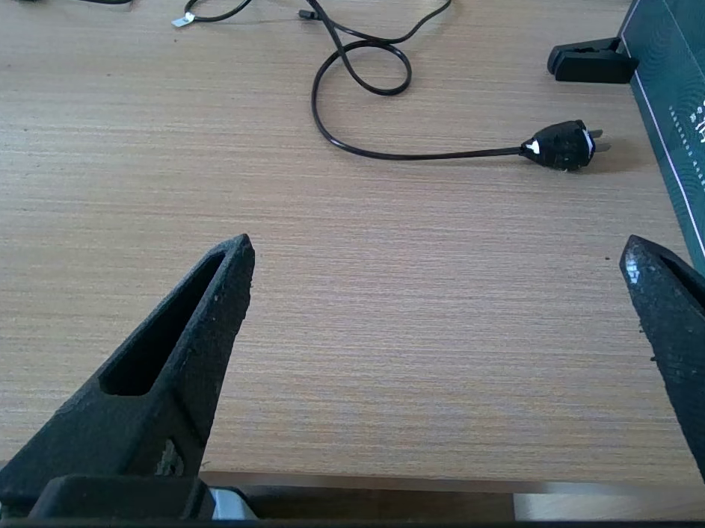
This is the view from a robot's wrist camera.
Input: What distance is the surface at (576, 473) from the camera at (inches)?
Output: Approximately 9 inches.
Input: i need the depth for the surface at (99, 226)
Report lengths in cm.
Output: It's about 33 centimetres away.
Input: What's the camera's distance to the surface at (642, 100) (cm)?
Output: Around 37 centimetres.
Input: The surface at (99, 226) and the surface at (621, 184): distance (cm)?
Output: Around 36 centimetres.
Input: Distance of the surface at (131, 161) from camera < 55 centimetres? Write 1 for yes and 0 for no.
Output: 1
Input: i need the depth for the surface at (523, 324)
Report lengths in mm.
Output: Depth: 281 millimetres.
